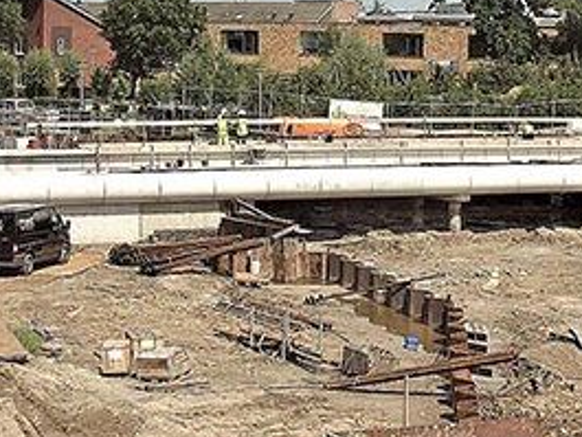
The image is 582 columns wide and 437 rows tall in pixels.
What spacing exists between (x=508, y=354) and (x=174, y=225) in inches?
906

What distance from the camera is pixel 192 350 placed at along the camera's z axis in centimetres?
3473

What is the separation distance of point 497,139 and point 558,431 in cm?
5412

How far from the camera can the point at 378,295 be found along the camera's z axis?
41.9 metres

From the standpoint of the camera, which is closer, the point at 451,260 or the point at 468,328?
the point at 468,328

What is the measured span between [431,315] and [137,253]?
10155 millimetres

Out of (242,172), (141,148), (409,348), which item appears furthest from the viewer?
(141,148)

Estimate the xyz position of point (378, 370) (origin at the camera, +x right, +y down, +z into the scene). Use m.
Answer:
(1.56, 2.69, 32.17)

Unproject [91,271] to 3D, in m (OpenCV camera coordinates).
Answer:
(-4.93, 1.30, 45.28)

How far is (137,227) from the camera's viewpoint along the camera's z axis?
175 ft

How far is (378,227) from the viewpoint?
60371 mm

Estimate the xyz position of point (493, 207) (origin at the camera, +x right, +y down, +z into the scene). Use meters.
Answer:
(7.43, -0.40, 66.49)

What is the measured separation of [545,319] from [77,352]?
11.6m

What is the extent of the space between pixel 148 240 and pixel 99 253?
8.51 ft

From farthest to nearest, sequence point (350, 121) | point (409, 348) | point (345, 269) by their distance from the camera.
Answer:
1. point (350, 121)
2. point (345, 269)
3. point (409, 348)

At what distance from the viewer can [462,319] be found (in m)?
36.3

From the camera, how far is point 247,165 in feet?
194

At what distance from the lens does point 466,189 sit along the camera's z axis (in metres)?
57.5

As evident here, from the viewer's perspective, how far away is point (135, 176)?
172ft

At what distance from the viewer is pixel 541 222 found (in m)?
64.6

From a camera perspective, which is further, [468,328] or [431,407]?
[468,328]

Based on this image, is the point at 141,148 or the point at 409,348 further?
the point at 141,148

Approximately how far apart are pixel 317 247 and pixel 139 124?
1521cm
